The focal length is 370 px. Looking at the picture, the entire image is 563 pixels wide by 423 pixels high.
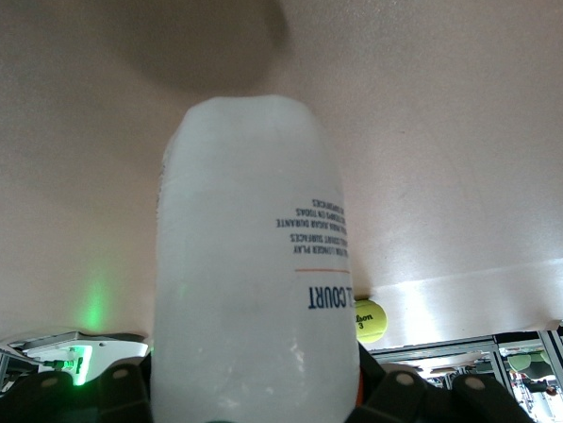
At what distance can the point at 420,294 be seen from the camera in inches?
23.45

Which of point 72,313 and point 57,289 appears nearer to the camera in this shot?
point 57,289

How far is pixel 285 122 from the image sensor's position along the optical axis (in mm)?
125

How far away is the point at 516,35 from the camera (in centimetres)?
16.8

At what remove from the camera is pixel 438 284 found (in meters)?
0.55

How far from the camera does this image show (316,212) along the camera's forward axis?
0.12m

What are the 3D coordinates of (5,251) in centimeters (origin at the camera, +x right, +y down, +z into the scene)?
(-24.9, 3.6, 33.1)

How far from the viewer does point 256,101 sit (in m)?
0.13

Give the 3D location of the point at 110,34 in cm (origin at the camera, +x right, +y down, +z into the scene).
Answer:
(-7.2, -7.4, 15.3)

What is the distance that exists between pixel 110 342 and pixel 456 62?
718mm

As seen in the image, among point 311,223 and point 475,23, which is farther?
point 475,23

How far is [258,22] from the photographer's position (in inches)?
6.01

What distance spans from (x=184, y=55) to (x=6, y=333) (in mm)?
671

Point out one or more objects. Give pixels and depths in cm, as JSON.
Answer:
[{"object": "can", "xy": [251, 281], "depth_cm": 10.4}]

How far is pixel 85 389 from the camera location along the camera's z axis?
107mm

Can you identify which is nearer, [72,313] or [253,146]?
[253,146]

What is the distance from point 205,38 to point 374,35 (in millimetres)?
75

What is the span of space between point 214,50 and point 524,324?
1173 millimetres
